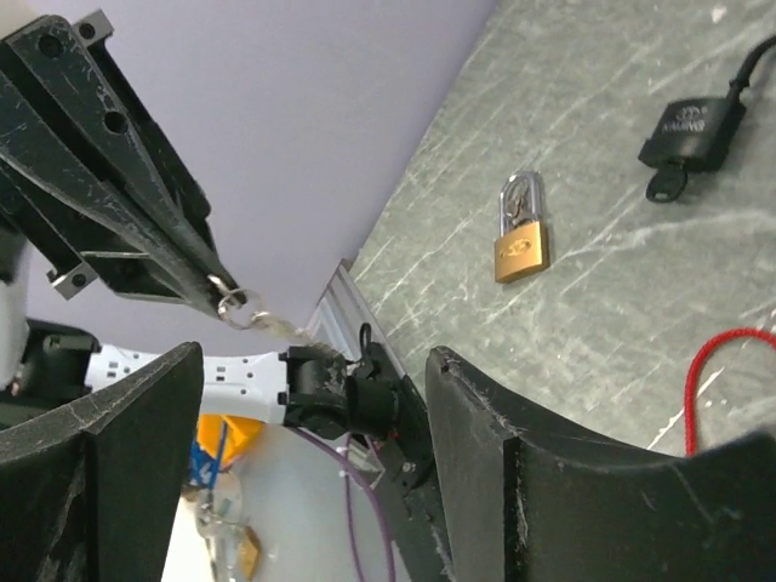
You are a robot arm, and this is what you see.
To line the gripper up with the black padlock @ [684, 148], it needs to move 25.5 cm to the right.
The black padlock @ [684, 148] lies ahead of the gripper tips, along the gripper axis, by 23.7 cm.
